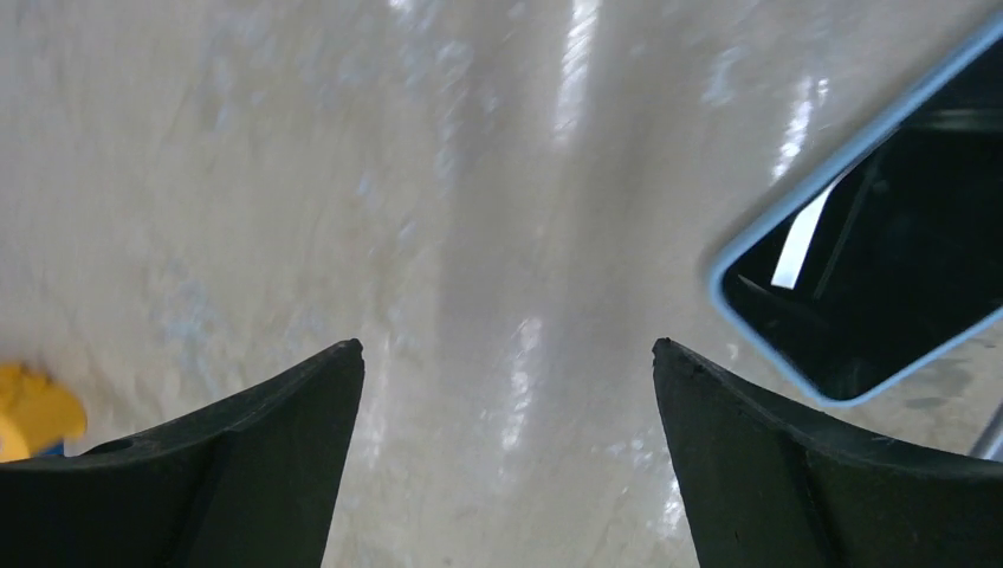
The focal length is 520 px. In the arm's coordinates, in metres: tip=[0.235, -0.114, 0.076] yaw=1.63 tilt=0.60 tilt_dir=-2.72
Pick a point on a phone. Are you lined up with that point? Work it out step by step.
Phone: at (858, 278)
Spot straight below the gripper: (546, 313)
Offset right in the image: about 0.109 m
Offset up in the image: about 0.023 m
Image right, in the arm's axes = (cos(yaw), sin(yaw)) = (cos(1.63), sin(1.63)) = (-0.059, 0.998)
Image up, in the arm's axes = (-sin(yaw), cos(yaw)) = (-0.998, -0.059)
Move = offset right * image right + offset up * image up = 0.109 * (-0.059, 0.998) + 0.023 * (-0.998, -0.059) = (-0.029, 0.107) m
New position = tip + move = (0.235, -0.114) + (-0.029, 0.107) = (0.206, -0.007) m
Distance to move = sqrt((-0.029)^2 + 0.107^2) = 0.111 m
Lined up (within 0.02 m)? 0.111 >= 0.02, so no
